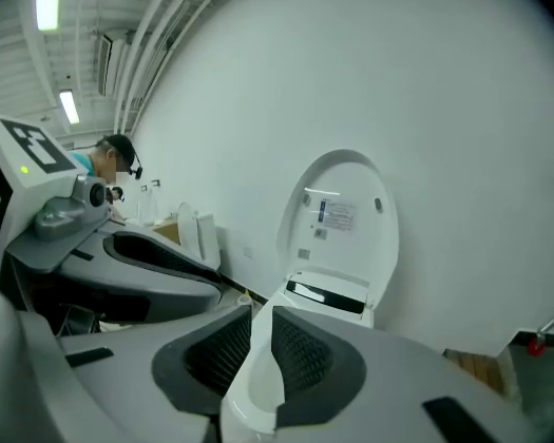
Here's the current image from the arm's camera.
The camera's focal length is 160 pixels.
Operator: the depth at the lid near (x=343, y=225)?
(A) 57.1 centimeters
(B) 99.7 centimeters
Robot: A
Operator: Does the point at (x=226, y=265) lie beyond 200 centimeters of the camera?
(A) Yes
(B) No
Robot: B
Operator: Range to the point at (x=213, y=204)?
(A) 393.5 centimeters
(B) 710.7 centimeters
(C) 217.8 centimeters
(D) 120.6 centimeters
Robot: D
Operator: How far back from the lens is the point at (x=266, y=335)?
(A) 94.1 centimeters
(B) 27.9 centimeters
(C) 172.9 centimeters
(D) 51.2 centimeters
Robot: D
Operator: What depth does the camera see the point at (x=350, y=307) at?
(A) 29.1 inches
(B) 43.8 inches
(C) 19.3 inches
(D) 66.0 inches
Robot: C
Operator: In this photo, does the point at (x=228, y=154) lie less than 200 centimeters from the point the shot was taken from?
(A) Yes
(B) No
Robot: A
